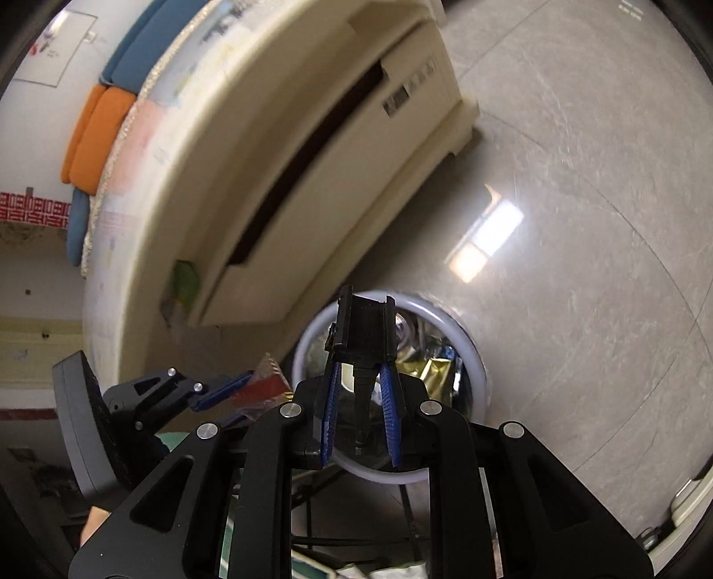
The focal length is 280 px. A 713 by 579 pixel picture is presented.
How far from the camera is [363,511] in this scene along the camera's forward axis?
54.9 cm

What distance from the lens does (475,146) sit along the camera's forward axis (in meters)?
0.482

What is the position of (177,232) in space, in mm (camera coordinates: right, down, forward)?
(-179, -56, 219)

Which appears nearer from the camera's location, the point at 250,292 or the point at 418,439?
the point at 418,439

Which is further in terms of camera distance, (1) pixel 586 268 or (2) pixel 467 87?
(2) pixel 467 87

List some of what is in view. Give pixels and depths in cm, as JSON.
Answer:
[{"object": "bin", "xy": [477, 370], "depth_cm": 24.1}]

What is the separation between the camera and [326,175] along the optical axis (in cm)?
34.3

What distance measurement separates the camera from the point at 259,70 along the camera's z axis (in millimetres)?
158

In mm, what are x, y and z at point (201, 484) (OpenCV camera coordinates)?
(-37, 45, 43)

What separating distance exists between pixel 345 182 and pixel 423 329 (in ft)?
0.767

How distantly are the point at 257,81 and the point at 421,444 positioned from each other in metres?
0.258

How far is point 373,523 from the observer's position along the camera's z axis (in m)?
0.531

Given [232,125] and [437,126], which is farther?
[437,126]

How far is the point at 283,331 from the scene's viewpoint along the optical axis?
57.3cm

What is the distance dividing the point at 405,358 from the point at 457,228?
0.283 m

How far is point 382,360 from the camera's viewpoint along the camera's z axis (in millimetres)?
107

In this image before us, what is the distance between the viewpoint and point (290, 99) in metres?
0.223

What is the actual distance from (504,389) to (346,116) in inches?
20.38
